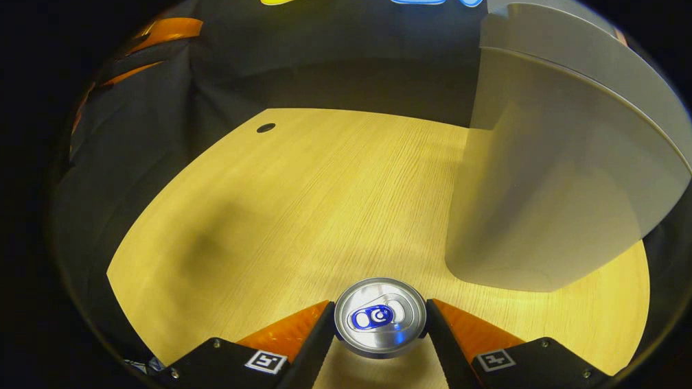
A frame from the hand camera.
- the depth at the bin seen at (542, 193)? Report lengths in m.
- 0.103 metres.
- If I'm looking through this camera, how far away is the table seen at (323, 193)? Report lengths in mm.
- 351 millimetres.
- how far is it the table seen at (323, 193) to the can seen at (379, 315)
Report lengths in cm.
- 26.1 centimetres.
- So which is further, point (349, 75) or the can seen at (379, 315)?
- Point (349, 75).
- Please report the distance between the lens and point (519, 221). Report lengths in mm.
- 128 millimetres.
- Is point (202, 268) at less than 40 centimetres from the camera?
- Yes.
